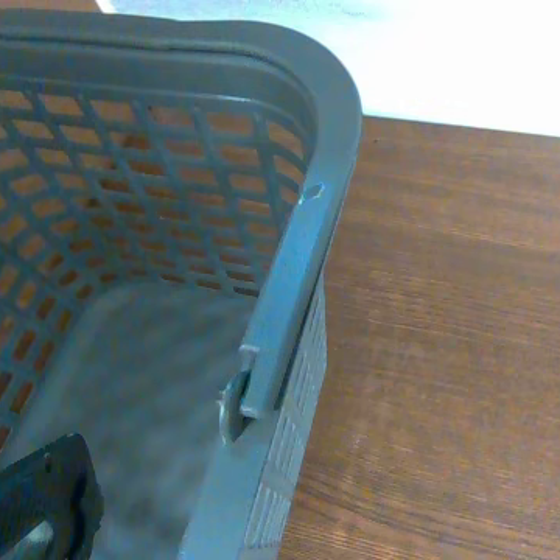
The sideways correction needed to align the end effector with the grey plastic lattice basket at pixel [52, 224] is 22.6 centimetres to the left.
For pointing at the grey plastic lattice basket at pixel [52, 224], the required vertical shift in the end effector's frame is down.
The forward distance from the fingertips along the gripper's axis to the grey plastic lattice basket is 29.4 centimetres.
